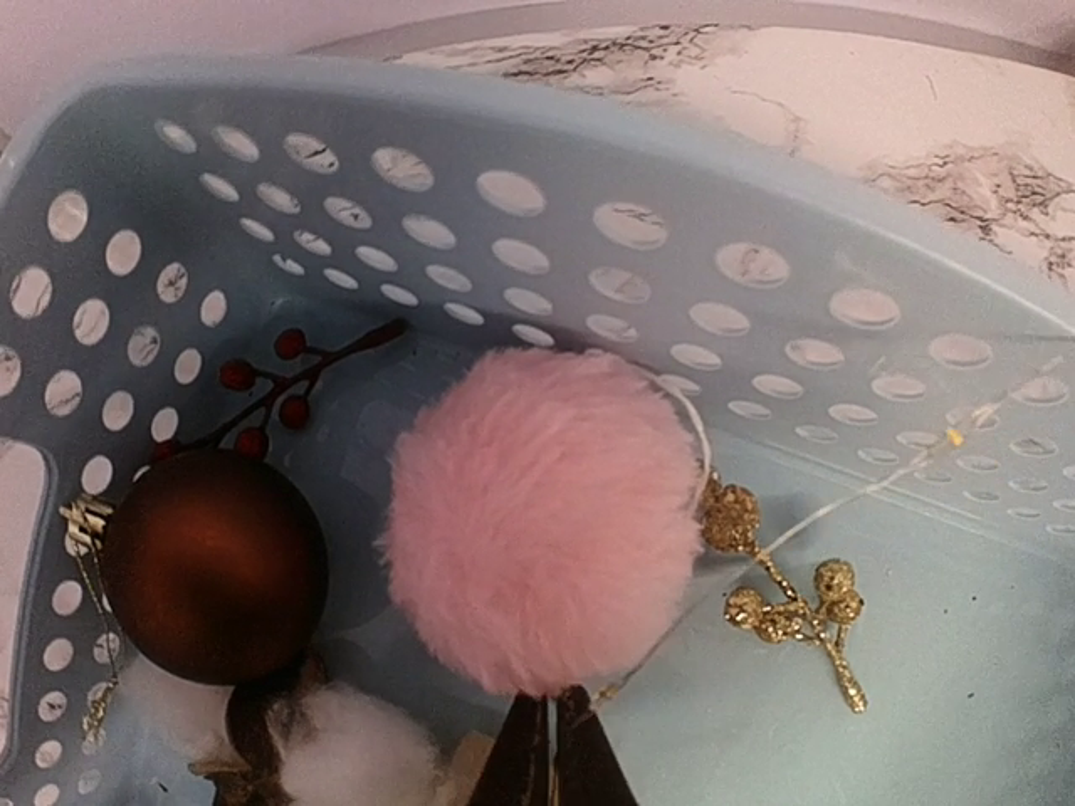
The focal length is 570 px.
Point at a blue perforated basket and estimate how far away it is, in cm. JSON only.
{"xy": [333, 197], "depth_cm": 7.9}
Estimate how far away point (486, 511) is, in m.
0.08
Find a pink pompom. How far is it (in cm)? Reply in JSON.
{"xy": [543, 544], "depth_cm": 7.7}
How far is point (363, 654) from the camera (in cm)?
12.0
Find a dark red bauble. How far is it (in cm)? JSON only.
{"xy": [214, 558], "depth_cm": 8.7}
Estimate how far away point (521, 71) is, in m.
0.15
